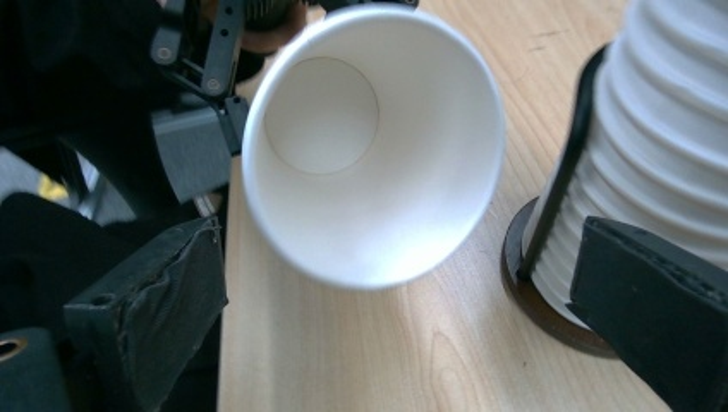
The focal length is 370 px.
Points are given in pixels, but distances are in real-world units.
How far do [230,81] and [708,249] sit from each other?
0.19 meters

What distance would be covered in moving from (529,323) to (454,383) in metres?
0.06

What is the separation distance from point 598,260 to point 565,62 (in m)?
0.33

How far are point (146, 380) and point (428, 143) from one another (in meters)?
0.13

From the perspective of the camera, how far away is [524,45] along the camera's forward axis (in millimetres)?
362

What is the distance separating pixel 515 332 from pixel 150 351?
0.656 ft

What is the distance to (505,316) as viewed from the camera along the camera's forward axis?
218mm

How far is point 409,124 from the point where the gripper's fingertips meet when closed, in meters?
0.07

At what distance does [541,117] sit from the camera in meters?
0.30

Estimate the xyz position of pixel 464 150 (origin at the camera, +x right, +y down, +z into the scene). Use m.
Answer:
(0.038, -0.021, 0.142)

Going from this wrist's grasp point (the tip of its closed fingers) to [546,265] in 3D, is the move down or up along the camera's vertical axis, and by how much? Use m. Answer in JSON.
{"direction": "down", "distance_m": 0.024}

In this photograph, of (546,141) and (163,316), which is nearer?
(163,316)

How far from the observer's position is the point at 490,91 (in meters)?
0.12

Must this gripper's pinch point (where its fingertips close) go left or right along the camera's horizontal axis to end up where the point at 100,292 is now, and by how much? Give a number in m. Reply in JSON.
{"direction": "left", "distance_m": 0.051}

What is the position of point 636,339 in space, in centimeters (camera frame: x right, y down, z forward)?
(5.2, 2.6, 7.1)

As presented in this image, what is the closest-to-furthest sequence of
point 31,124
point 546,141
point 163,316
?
point 163,316 < point 546,141 < point 31,124

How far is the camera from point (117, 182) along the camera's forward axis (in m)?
0.45

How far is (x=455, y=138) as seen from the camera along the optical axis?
0.14m

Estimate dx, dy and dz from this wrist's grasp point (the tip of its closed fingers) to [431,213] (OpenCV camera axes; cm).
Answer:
(1.8, -0.3, 3.6)

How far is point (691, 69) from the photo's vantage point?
93 mm

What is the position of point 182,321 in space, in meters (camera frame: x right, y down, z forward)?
(-0.035, 0.022, 0.072)

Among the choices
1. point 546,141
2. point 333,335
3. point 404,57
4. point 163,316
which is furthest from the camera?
point 546,141

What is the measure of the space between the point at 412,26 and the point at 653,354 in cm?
10.0

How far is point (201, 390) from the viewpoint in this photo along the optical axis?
0.712 ft

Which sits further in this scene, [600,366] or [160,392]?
[600,366]

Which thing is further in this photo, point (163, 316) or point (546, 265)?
point (546, 265)

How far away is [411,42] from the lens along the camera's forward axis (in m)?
0.12
